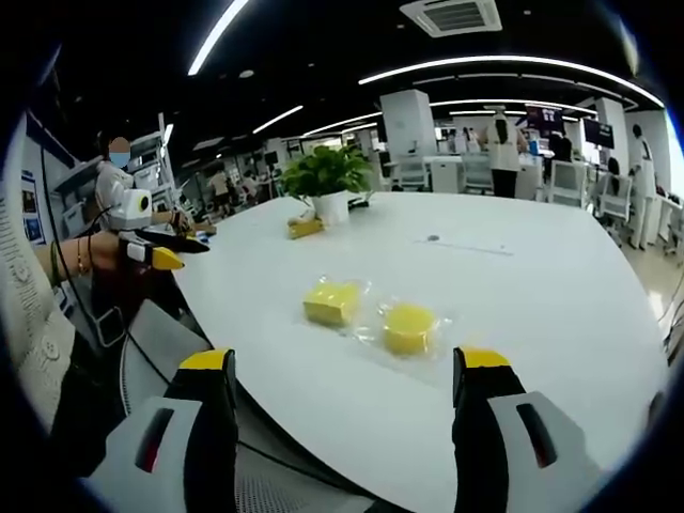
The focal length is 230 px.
Prompt: In this picture, how far from the camera is the surface at (401, 415)?
A) 214 millimetres B) 114 millimetres
Response: A

Prompt: In this picture, how far from the camera is the surface at (231, 274)?
A) 2469 millimetres B) 1601 millimetres C) 1039 millimetres D) 674 millimetres
Response: D

Prompt: In this picture, how far from the camera is the surface at (361, 131)?
A) 9731 millimetres B) 5396 millimetres
Response: B

Prompt: In this picture, how far from the camera is the surface at (233, 273)?
A) 684 millimetres B) 1265 millimetres
Response: A

Prompt: In this picture, how far from the camera is the surface at (435, 145)?
A) 1612 millimetres B) 4925 millimetres C) 2817 millimetres
Response: B

Prompt: In this picture, how far from the camera is the surface at (424, 277)?
A) 469 millimetres B) 247 millimetres
Response: A

Prompt: is the surface at (302, 296) closer than 680 millimetres to the camera
A) No B) Yes
Response: B

